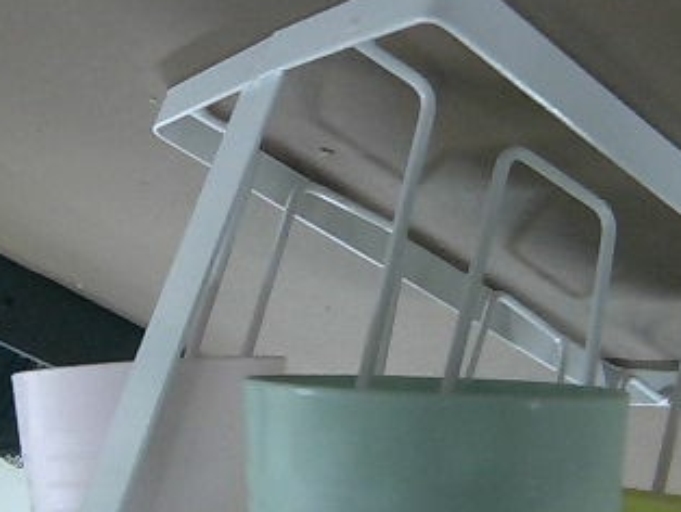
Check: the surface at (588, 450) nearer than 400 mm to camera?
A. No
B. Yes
B. Yes
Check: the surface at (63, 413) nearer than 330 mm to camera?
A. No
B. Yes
B. Yes
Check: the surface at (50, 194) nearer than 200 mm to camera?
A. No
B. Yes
A. No
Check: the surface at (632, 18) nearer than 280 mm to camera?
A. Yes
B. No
A. Yes
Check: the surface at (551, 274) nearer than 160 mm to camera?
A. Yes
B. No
B. No
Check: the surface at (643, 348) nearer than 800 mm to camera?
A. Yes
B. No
A. Yes
